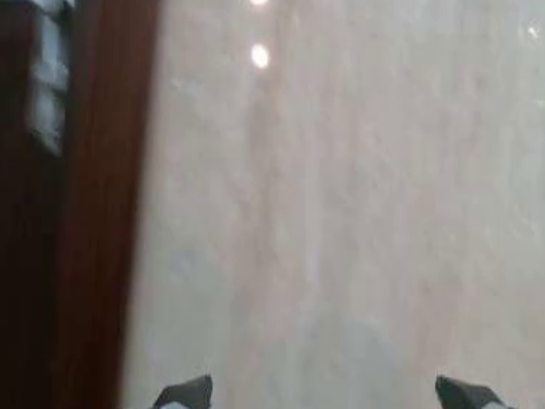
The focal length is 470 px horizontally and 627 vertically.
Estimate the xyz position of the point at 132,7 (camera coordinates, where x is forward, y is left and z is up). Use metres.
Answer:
(0.374, 0.108, 0.114)

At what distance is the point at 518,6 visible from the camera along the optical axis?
0.41 meters

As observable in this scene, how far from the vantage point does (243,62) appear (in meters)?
0.40

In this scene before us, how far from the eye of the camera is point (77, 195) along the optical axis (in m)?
0.37

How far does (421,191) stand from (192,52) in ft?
0.69

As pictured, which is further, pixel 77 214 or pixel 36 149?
pixel 36 149

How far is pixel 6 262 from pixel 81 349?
0.17 metres

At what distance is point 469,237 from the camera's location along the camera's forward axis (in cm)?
39.3

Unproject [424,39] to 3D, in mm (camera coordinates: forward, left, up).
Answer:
(401, -132, 107)

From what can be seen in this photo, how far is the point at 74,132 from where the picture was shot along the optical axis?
1.220ft

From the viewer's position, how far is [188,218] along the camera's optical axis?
0.39m

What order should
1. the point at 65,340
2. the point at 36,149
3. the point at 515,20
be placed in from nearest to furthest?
the point at 65,340
the point at 515,20
the point at 36,149

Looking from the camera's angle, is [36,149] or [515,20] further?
[36,149]

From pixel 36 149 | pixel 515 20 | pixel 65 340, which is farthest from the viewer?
pixel 36 149

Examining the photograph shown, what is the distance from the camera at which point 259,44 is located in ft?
1.30

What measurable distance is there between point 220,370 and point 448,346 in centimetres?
19.3

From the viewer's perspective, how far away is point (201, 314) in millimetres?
383

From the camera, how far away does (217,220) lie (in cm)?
38.7

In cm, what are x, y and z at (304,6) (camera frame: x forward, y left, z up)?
(39.9, -2.8, 12.5)

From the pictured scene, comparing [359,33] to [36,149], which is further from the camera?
[36,149]

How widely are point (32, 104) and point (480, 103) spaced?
1.402 feet

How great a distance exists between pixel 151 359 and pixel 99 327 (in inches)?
1.80

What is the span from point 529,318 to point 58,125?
18.14 inches
